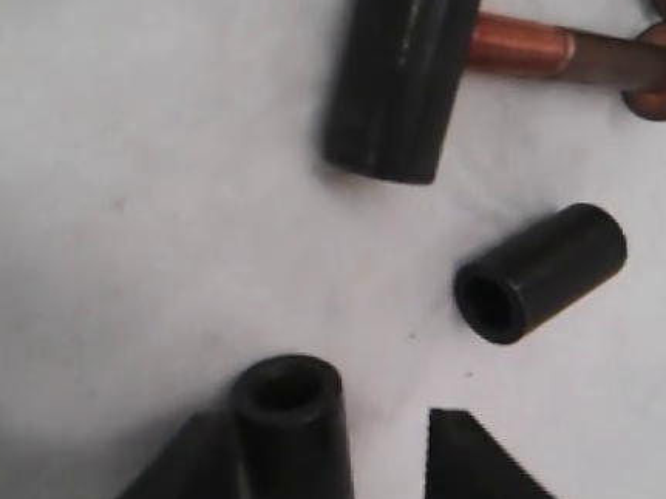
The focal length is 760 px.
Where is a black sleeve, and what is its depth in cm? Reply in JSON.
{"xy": [294, 462], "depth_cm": 11.4}
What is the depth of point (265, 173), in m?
0.12
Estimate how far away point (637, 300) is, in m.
0.20
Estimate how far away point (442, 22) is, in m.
0.11
